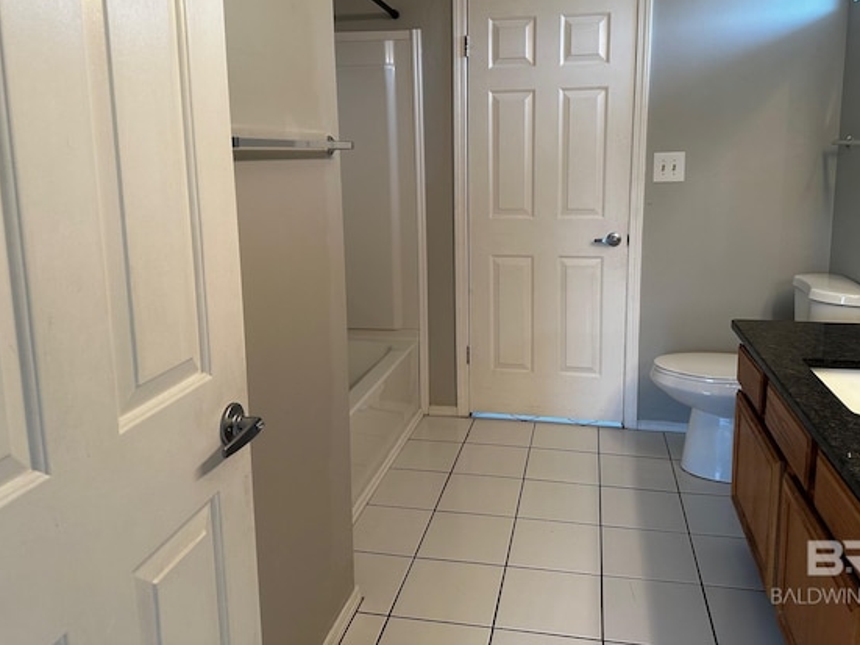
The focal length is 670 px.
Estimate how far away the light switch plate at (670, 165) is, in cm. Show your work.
Opposite edges: (652, 166), (685, 166)
Actual size ≈ 14.6 cm
Apparent size = 685 - 652 = 33 px
Distance = focal length * actual size / apparent size = 670 * 14.6 / 33 = 296.4 cm
